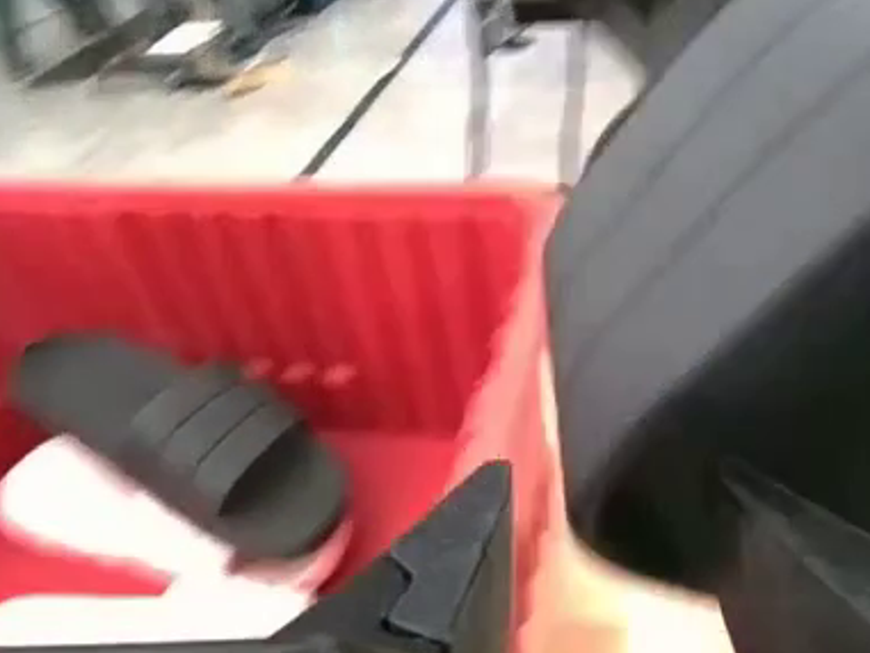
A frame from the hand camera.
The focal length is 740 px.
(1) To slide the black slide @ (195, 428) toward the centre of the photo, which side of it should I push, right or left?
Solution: Left.
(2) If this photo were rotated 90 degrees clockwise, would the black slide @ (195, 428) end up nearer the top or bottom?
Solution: Top.
